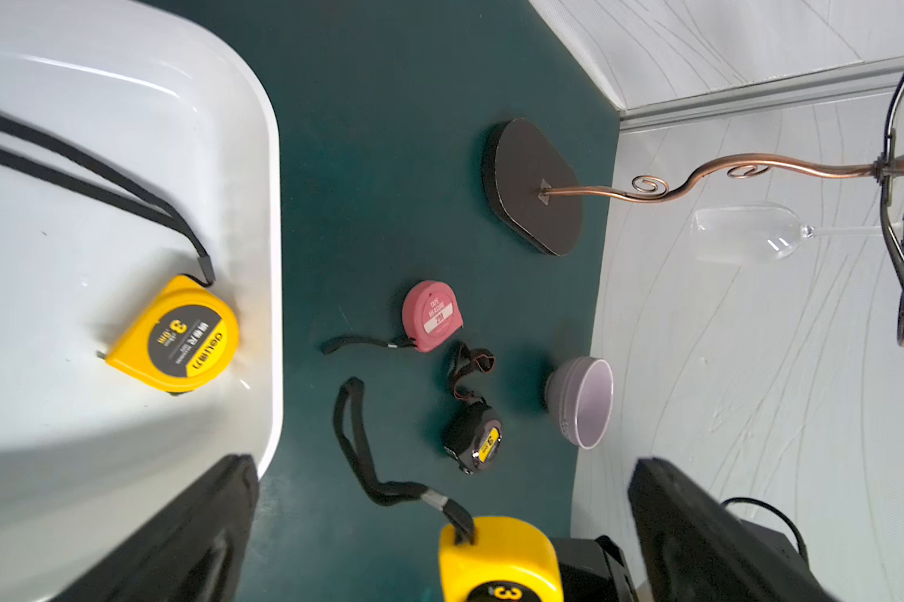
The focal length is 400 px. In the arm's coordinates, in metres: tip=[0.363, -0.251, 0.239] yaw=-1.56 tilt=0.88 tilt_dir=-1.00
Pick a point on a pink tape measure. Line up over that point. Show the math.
Pink tape measure: at (432, 315)
Where the gripper would land: (205, 337)
Offset right in the image ≈ 0.188 m
Offset up in the image ≈ -0.014 m, after correcting for the viewing angle (in raw pixels, the point is above the landing spot)
Image right, in the arm's axes = (cos(yaw), sin(yaw)) = (cos(-1.56), sin(-1.56)) = (0.011, -1.000)
Image up, in the arm's axes = (-sin(yaw), cos(yaw)) = (1.000, 0.011)
Move = offset right * image right + offset up * image up = 0.188 * (0.011, -1.000) + (-0.014) * (1.000, 0.011) = (-0.012, -0.188) m
Goal = tip + move = (0.363, -0.251) + (-0.012, -0.188) = (0.351, -0.439) m
Length of the move = sqrt((-0.012)^2 + (-0.188)^2) = 0.188 m
Already lined up (within 0.02 m)? 0.188 >= 0.02, so no
